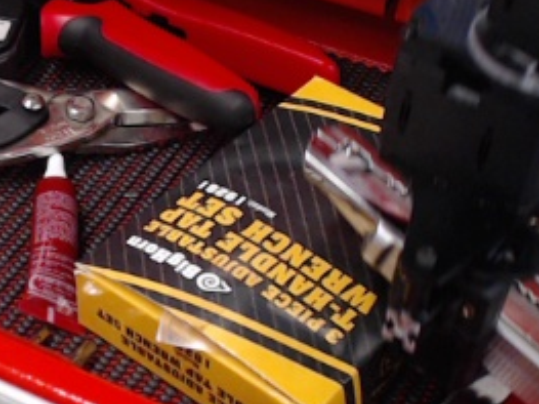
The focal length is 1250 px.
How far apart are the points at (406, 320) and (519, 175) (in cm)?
4.8
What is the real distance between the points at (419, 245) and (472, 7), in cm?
6.4
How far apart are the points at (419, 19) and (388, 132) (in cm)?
3.5
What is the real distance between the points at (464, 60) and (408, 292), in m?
0.061
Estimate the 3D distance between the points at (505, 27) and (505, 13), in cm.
0.4
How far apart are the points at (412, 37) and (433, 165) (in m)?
0.038
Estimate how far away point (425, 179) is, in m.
0.344
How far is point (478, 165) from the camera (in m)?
0.331
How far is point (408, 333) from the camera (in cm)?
33.2
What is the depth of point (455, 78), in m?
0.321
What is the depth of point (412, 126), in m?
0.339
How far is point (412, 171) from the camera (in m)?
0.346
